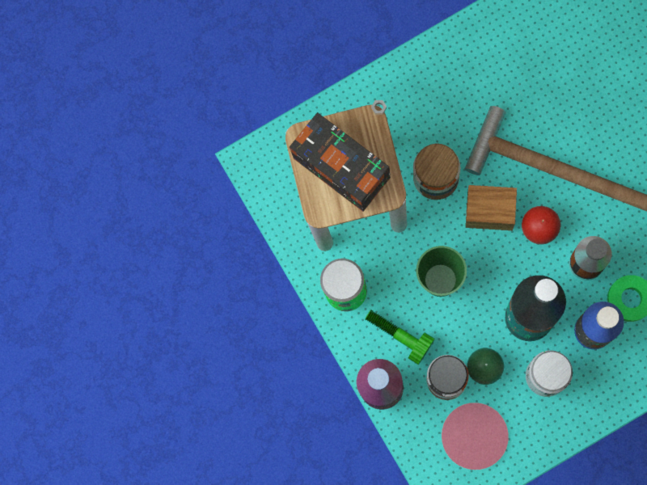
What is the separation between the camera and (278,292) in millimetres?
2966

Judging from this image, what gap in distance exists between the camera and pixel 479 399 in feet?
7.05

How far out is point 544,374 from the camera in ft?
6.73

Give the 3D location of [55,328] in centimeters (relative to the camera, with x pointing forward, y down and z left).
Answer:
(298.5, 18.5, 57.5)

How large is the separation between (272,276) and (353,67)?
0.49m

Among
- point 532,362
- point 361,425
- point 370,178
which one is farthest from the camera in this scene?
point 361,425

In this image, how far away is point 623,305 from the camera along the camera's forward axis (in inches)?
84.30

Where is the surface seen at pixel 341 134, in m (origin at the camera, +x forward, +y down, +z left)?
(1.949, -0.151, -0.025)

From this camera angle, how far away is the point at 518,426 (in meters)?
2.14

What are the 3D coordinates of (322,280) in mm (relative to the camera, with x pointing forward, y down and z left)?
(2077, 57, 2)

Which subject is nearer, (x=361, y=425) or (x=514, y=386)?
(x=514, y=386)

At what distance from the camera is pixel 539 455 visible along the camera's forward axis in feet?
6.99

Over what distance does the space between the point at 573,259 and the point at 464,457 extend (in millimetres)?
346

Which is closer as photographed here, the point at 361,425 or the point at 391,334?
the point at 391,334

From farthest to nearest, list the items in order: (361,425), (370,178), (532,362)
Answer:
1. (361,425)
2. (532,362)
3. (370,178)

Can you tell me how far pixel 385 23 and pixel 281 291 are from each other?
2.075 feet

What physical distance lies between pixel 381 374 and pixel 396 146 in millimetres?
422

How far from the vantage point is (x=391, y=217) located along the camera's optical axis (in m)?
2.10

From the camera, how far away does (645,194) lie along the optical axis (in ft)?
7.12

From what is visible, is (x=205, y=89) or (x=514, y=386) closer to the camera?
(x=514, y=386)

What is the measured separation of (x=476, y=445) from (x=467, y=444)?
0.01 meters

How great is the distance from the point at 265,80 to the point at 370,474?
88.3 cm

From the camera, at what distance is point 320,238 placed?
2098 mm
